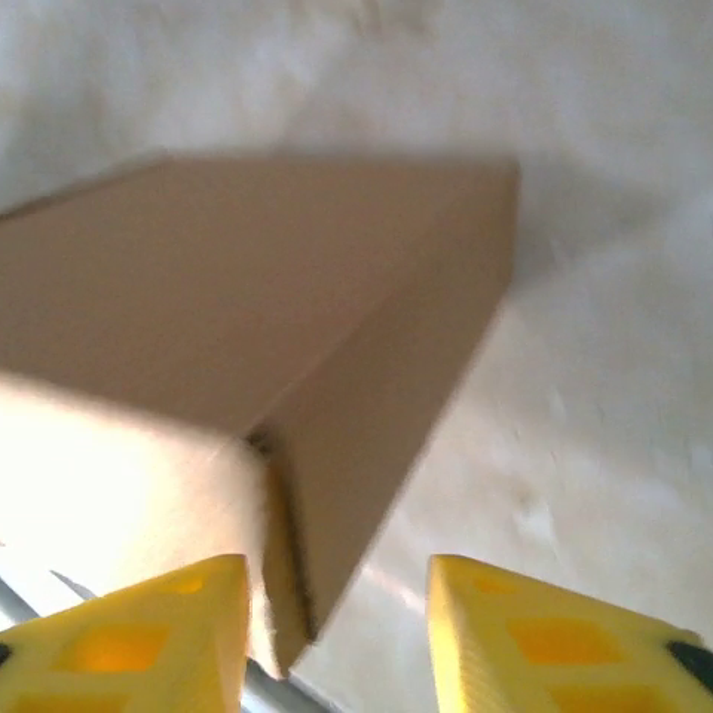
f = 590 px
- Determine whether the brown box at (79,360) is within 3 cm of the end-effector fingertips.
A. No B. Yes
- A
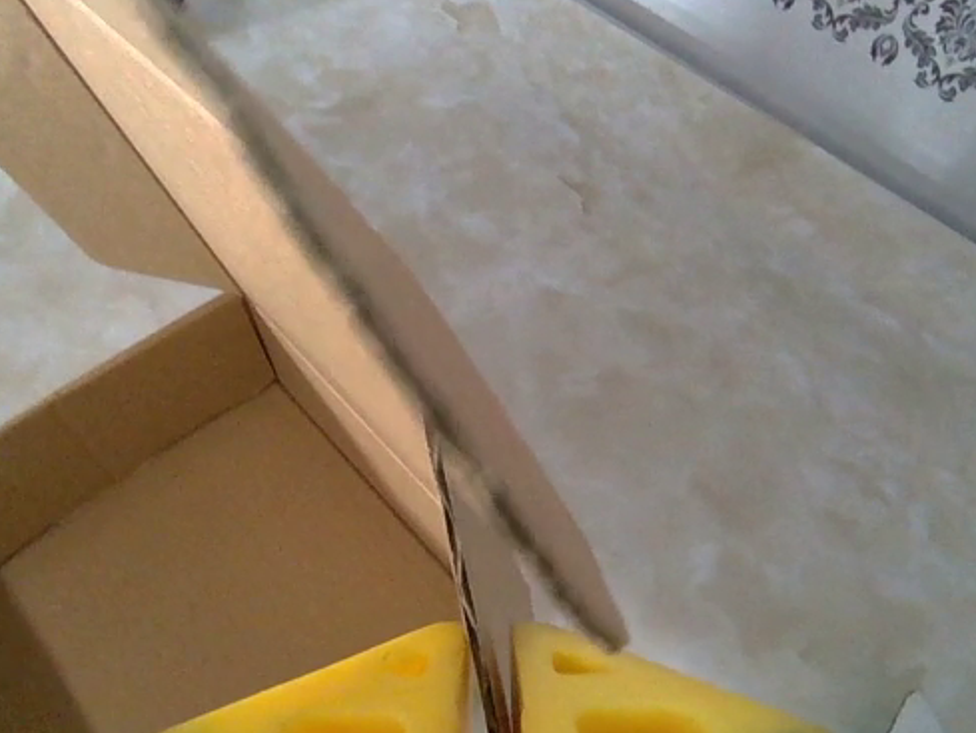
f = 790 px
- Determine whether the box at (212,518) is within 9.7 cm of the end-effector fingertips.
A. No B. Yes
- A
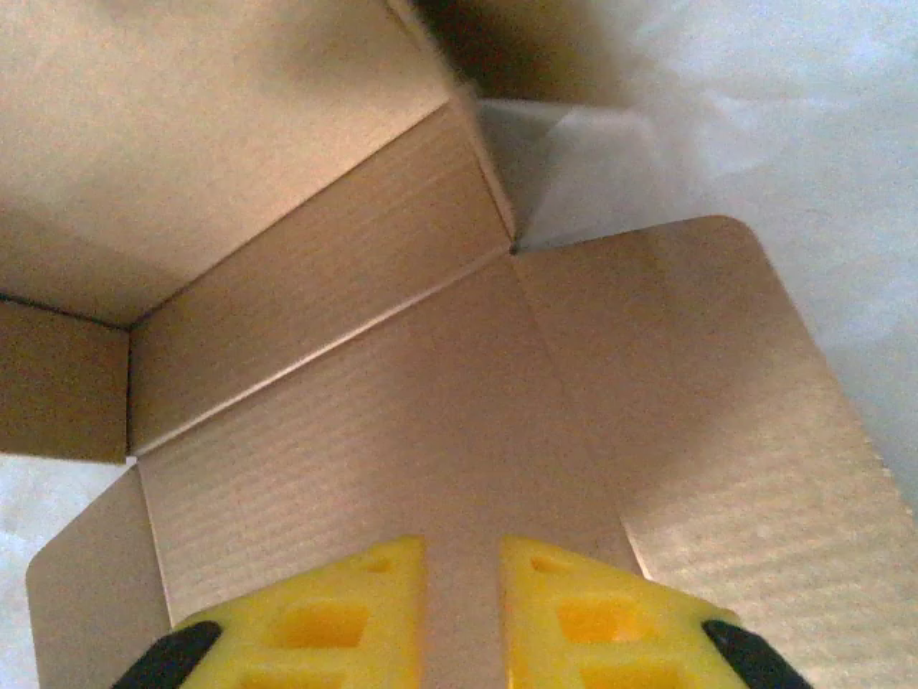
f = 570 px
- Determine whether the box at (359,373) is within 10 cm of the end-effector fingertips.
A. No B. Yes
- B
